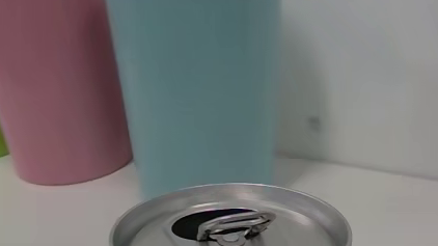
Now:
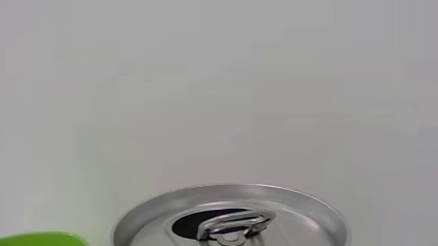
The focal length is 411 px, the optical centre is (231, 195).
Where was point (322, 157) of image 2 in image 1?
out of view
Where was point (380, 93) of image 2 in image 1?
out of view
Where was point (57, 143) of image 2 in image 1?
out of view
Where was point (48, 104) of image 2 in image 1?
out of view
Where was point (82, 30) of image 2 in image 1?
out of view
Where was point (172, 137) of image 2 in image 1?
out of view
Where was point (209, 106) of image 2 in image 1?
out of view
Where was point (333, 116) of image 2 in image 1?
out of view
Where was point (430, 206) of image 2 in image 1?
out of view
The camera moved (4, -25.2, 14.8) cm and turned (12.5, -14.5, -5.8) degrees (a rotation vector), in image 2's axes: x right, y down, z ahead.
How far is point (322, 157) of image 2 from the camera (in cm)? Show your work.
In image 1: out of view, so can't triangulate
Estimated depth ~ 31.3 cm
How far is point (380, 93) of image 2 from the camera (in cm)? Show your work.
In image 1: out of view, so can't triangulate
Estimated depth ~ 27.5 cm
